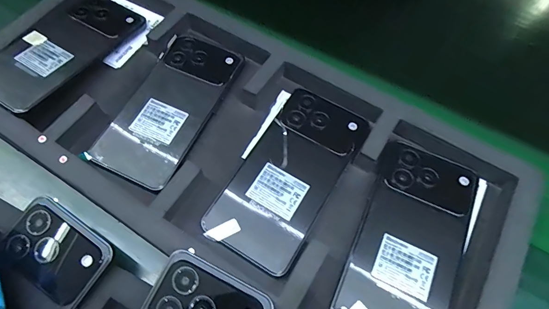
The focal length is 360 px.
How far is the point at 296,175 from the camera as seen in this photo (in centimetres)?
30.2

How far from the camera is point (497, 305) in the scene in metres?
0.255

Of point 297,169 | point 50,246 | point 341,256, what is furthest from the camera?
point 297,169

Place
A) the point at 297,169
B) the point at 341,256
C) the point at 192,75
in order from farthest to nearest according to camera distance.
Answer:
the point at 192,75
the point at 297,169
the point at 341,256

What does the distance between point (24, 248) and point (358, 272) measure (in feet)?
0.776

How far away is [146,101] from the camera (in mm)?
322

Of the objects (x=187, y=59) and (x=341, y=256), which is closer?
(x=341, y=256)

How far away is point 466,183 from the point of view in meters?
0.310

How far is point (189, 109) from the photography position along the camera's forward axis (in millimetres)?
325

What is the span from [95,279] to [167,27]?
24.7 cm

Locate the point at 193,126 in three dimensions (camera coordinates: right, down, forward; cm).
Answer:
(-7.3, -2.5, 31.7)

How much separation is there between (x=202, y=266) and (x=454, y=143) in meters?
0.237

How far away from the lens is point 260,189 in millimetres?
294

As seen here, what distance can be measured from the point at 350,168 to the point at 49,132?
256mm

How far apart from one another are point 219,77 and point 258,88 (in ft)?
0.142

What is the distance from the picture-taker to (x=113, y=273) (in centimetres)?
23.7

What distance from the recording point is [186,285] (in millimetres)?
225

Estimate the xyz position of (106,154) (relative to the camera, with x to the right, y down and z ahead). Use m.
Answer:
(-0.142, -0.001, 0.290)

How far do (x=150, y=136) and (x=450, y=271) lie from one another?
10.20 inches

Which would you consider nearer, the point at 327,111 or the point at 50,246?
the point at 50,246

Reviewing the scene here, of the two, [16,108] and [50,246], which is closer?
[50,246]

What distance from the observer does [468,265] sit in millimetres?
292

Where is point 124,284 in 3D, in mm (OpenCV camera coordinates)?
(-105, 90, 238)
